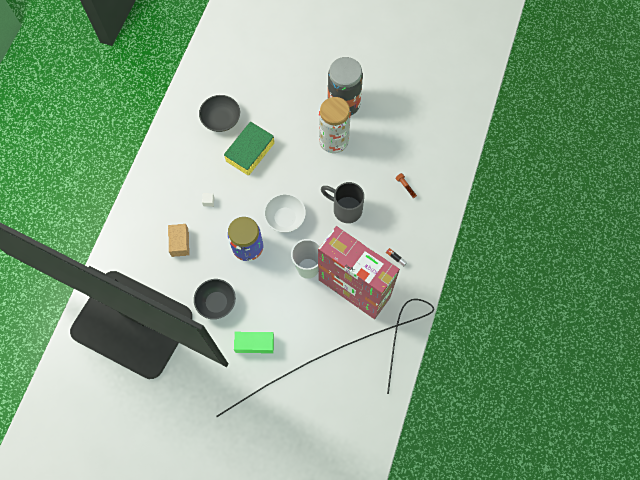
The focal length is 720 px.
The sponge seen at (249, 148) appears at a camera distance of 1.64 metres.
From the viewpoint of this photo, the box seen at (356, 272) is 1.36 metres away.
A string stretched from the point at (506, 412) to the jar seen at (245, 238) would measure 1.18 metres.
